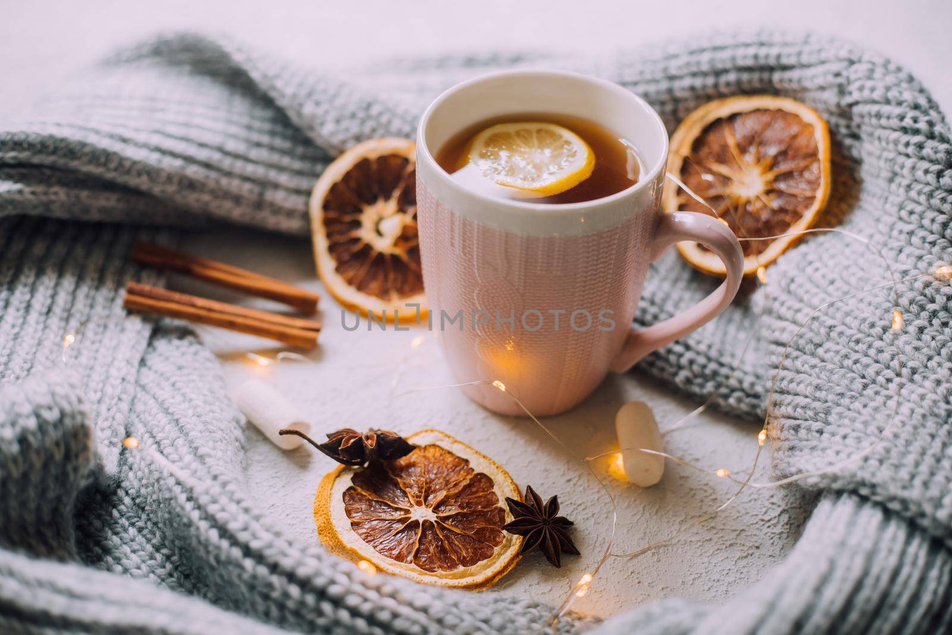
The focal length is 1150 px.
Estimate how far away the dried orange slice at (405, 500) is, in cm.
38.4
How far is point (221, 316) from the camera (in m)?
0.443
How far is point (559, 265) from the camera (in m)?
0.380
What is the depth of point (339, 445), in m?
0.393
